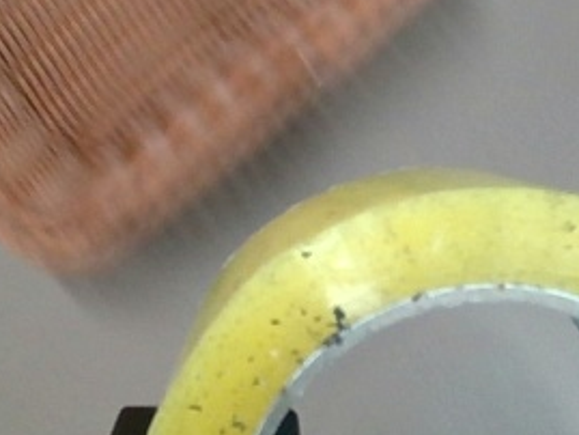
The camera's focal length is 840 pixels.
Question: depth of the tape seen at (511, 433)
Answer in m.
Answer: Roughly 0.406 m from the viewpoint.

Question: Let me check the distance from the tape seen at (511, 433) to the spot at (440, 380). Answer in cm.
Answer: The distance is about 4.2 cm.

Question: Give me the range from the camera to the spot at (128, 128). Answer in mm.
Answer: 392 mm.

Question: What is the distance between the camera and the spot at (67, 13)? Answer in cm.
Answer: Roughly 39.2 cm.

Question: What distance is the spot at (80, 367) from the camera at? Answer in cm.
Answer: I'd estimate 40.8 cm.

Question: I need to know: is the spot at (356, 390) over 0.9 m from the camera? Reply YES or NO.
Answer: NO

